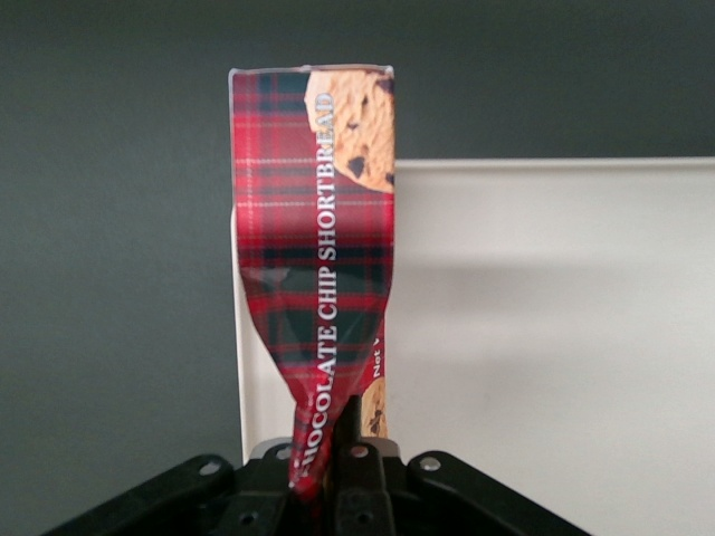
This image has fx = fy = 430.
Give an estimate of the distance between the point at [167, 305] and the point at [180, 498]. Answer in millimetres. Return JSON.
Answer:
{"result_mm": 191}
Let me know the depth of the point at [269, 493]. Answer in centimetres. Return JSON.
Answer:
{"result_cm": 9.3}
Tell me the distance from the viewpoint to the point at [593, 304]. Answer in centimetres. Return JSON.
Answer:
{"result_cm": 26.5}
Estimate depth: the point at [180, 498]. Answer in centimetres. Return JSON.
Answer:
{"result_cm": 9.7}
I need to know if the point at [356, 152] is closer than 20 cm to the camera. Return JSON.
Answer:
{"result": true}
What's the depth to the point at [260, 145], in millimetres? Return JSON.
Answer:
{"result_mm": 105}
